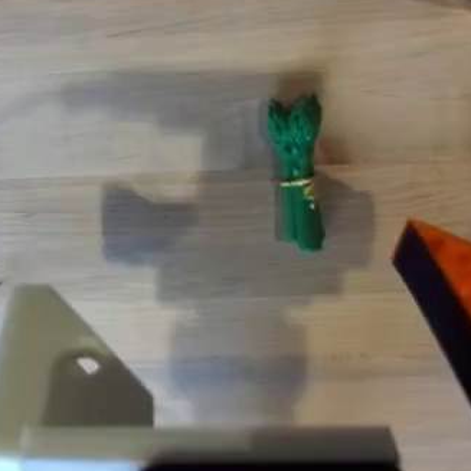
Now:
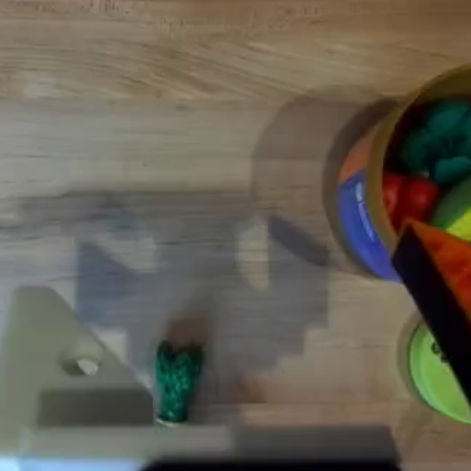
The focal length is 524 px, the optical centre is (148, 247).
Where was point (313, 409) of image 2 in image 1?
[404, 166]
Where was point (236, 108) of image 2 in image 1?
out of view
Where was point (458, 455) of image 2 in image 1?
out of view
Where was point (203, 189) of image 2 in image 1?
out of view
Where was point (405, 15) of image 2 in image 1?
out of view
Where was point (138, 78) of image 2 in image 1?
out of view
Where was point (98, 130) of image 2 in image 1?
out of view
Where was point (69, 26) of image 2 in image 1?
out of view
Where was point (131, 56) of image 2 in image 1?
out of view
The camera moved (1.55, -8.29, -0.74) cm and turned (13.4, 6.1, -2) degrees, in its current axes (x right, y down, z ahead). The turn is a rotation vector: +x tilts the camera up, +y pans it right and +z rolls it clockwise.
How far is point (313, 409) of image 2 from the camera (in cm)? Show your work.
Match in image 1: (404, 166)
Lens distortion: small
Without the rotation = (404, 166) rotated by (-13.4, -6.1, 2) degrees = (337, 298)
Parallax in y = 298 − 409 = -111 px
Pixels from centre = 298 − 247 = 51 px
Depth = (focal length × move down − pixels from centre × move ahead) ÷ parallax = (524 × (-8.29) − 51 × (-0.74)) ÷ (-111) = (-4343.96 − (-37.74)) ÷ (-111) = -4306.22 ÷ (-111) = 38.8 cm
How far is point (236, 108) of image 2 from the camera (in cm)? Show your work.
Match in image 1: out of view, so can't triangulate
Depth ≈ 43.7 cm
